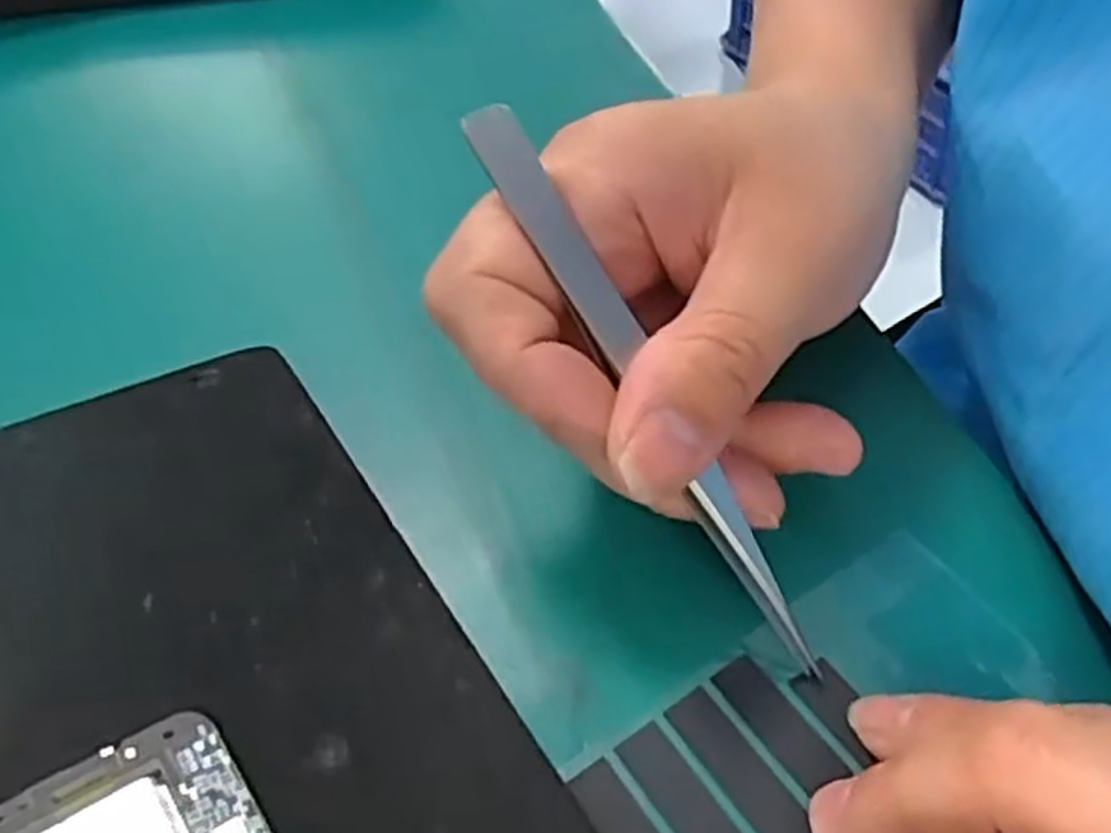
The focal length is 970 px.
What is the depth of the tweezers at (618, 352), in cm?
18.9
